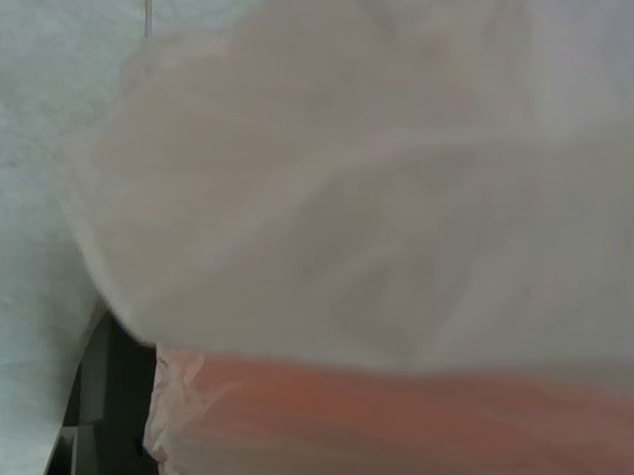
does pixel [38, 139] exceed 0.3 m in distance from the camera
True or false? True.
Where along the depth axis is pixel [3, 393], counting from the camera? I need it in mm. I'd estimate 750 mm.
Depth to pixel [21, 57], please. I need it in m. Estimated at 0.372 m.
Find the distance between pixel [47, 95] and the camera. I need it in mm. Close to 398 mm.
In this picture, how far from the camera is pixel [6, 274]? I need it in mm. It's 551 mm away.
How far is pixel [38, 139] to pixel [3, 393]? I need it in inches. I'd say 18.7 in.
